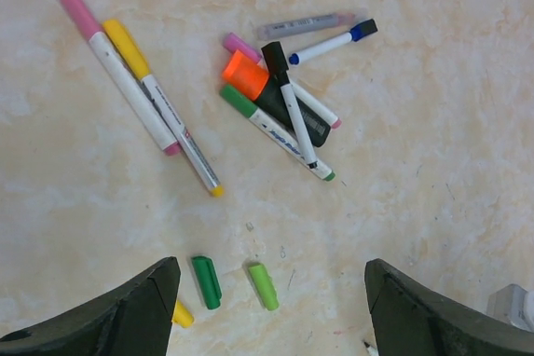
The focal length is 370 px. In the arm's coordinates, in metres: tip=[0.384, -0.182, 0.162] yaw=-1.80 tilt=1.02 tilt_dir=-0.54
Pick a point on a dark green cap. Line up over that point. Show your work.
Dark green cap: pixel (203, 266)
Going straight down, the gripper lands at: (196, 260)
Gap right in the picture ≈ 0.005 m
Gap up in the picture ≈ -0.004 m
Picture right, in the arm's axes = (cos(yaw), sin(yaw)) = (cos(-1.80), sin(-1.80)) = (-0.227, -0.974)
Picture up, in the arm's axes = (-sin(yaw), cos(yaw)) = (0.974, -0.227)
Move = gap right × picture right + gap up × picture up = 0.005 × (-0.227, -0.974) + (-0.004) × (0.974, -0.227) = (-0.005, -0.004) m
Target = tip + move = (0.384, -0.182) + (-0.005, -0.004) = (0.379, -0.186) m
Distance to move = √((-0.005)² + (-0.004)²) = 0.006 m
Lined up to begin with (within 0.02 m)? 0.006 < 0.02, so yes
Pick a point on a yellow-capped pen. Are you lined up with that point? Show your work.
Yellow-capped pen: pixel (118, 34)
Going straight down, the gripper lands at: (196, 260)
Gap right in the picture ≈ -0.059 m
Gap up in the picture ≈ 0.156 m
Picture right, in the arm's axes = (cos(yaw), sin(yaw)) = (cos(-1.80), sin(-1.80)) = (-0.227, -0.974)
Picture up, in the arm's axes = (-sin(yaw), cos(yaw)) = (0.974, -0.227)
Move = gap right × picture right + gap up × picture up = -0.059 × (-0.227, -0.974) + 0.156 × (0.974, -0.227) = (0.165, 0.022) m
Target = tip + move = (0.384, -0.182) + (0.165, 0.022) = (0.549, -0.160) m
Distance to move = √(0.165² + 0.022²) = 0.166 m
Lined up (within 0.02 m)? 0.166 ≥ 0.02, so no
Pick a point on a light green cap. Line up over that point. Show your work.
Light green cap: pixel (263, 282)
Going straight down, the gripper lands at: (196, 260)
Gap right in the picture ≈ 0.056 m
Gap up in the picture ≈ -0.019 m
Picture right, in the arm's axes = (cos(yaw), sin(yaw)) = (cos(-1.80), sin(-1.80)) = (-0.227, -0.974)
Picture up, in the arm's axes = (-sin(yaw), cos(yaw)) = (0.974, -0.227)
Move = gap right × picture right + gap up × picture up = 0.056 × (-0.227, -0.974) + (-0.019) × (0.974, -0.227) = (-0.031, -0.050) m
Target = tip + move = (0.384, -0.182) + (-0.031, -0.050) = (0.353, -0.232) m
Distance to move = √((-0.031)² + (-0.050)²) = 0.059 m
Lined up to begin with (within 0.02 m)? 0.059 ≥ 0.02, so no
